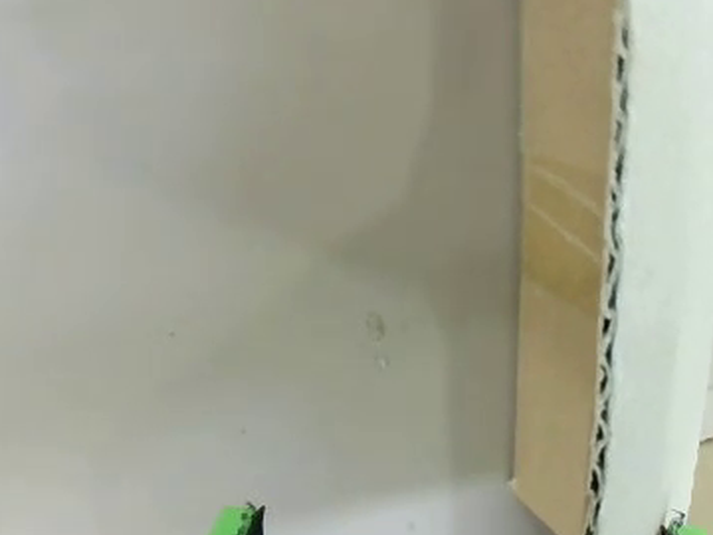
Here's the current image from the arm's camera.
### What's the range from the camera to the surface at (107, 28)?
roughly 0.213 meters

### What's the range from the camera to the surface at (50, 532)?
roughly 0.239 meters

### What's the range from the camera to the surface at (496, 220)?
roughly 0.269 meters

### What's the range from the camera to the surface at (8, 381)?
roughly 0.224 meters

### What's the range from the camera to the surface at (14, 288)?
roughly 0.220 meters

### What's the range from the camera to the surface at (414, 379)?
roughly 0.273 meters

